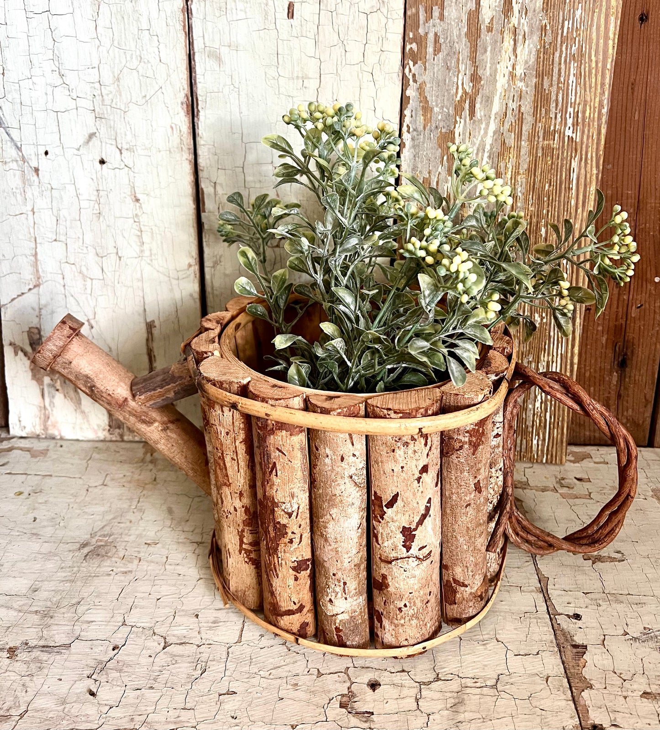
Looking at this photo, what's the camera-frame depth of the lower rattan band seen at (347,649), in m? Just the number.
0.604
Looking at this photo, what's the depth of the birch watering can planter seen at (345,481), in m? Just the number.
0.579
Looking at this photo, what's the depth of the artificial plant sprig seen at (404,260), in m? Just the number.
0.625
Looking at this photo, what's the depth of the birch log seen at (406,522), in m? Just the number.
0.580
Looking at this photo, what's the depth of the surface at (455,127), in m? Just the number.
0.709
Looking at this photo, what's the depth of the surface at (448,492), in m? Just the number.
0.596
